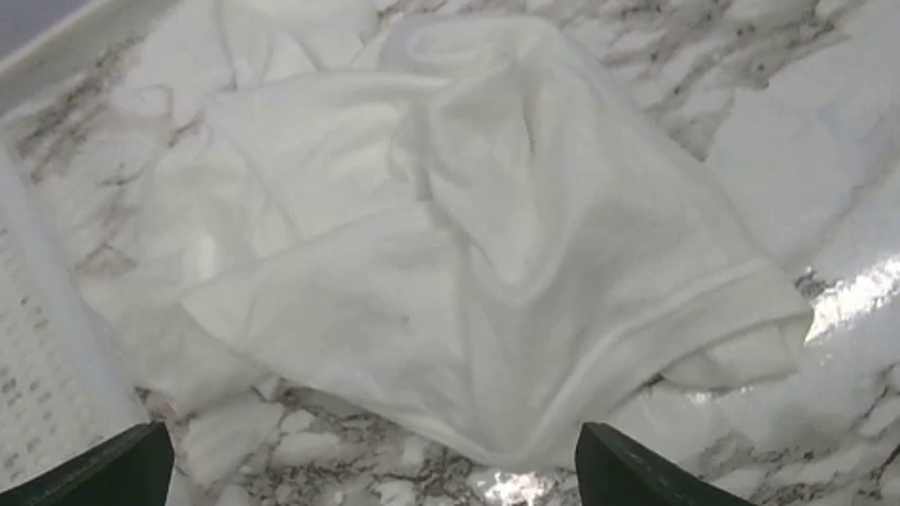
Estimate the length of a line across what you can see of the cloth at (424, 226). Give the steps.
True size: about 31.2 cm
Opposite edges: (154, 169), (808, 309)
Apparent size = sqrt((808 - 154)^2 + (309 - 169)^2) = 669 px
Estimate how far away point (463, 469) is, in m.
0.348
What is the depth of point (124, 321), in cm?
36.9
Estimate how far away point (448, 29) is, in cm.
32.0
